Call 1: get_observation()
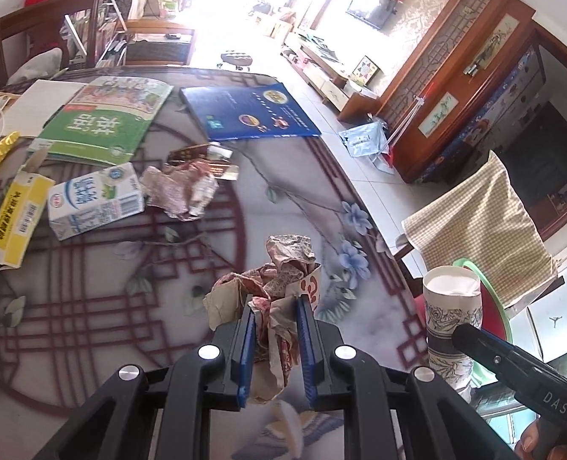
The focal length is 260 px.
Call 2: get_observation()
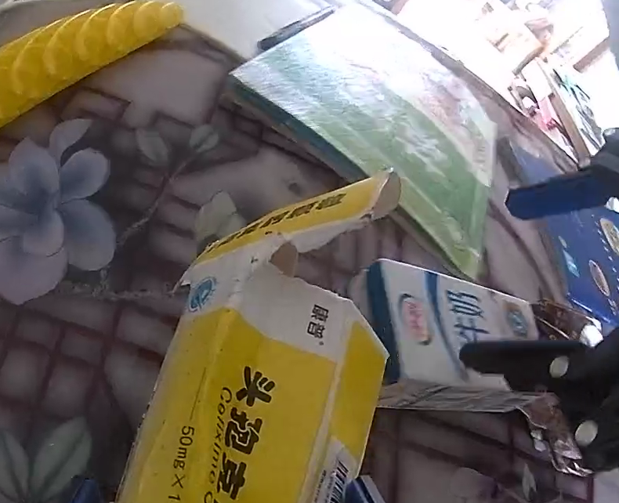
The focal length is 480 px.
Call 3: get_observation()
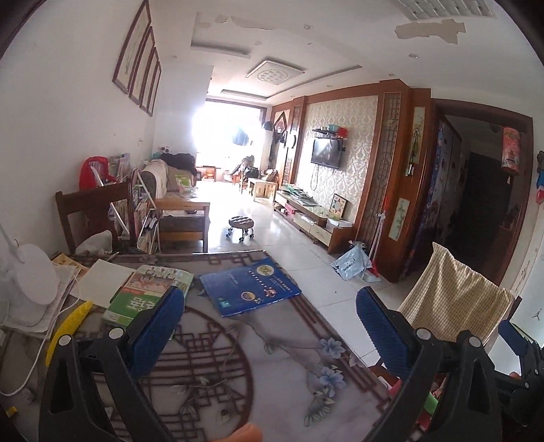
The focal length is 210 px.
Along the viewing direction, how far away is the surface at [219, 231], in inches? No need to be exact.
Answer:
111 inches
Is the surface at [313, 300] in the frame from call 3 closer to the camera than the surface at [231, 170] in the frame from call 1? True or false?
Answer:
false
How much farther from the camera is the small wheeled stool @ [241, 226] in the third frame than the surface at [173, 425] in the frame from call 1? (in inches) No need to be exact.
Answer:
102 inches
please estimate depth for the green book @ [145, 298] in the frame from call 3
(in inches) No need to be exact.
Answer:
17 inches
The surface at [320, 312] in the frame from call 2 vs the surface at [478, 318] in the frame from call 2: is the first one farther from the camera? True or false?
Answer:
false
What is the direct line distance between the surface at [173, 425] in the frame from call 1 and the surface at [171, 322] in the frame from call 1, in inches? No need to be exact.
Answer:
8 inches
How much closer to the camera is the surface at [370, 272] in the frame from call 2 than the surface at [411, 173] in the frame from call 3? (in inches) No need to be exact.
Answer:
69 inches
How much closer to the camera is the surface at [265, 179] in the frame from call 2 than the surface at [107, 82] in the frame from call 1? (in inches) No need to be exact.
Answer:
5 inches
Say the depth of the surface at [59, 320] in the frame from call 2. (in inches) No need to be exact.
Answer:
6 inches
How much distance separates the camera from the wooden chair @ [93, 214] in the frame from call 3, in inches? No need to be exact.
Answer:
28 inches
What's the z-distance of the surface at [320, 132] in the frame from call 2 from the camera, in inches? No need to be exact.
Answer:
10 inches
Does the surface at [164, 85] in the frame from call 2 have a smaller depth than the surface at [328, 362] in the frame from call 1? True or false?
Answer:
false
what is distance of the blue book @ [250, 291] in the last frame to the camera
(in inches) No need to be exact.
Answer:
23 inches
